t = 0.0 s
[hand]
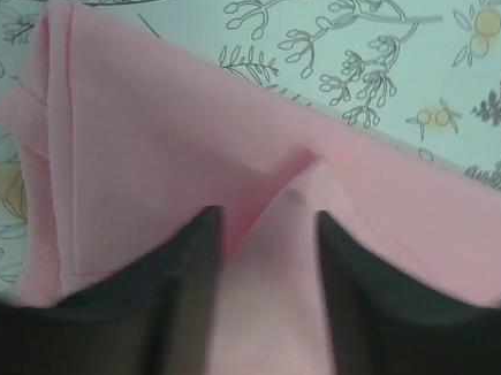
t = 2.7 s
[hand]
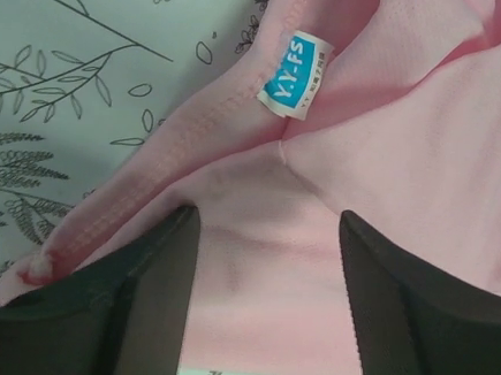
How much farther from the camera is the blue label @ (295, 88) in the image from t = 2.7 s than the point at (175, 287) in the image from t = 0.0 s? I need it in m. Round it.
0.05 m

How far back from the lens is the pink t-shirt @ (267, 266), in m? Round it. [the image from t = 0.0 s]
about 0.17 m

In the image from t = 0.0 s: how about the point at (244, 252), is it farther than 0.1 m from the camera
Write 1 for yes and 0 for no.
1

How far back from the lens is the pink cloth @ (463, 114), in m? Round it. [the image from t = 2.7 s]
about 0.15 m

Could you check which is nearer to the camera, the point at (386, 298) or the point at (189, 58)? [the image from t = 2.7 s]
the point at (386, 298)

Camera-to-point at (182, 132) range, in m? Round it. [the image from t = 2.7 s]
about 0.13 m

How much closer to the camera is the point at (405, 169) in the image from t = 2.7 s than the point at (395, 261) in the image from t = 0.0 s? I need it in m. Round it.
0.04 m

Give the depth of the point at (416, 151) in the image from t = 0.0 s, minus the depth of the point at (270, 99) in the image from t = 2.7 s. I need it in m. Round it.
0.06 m

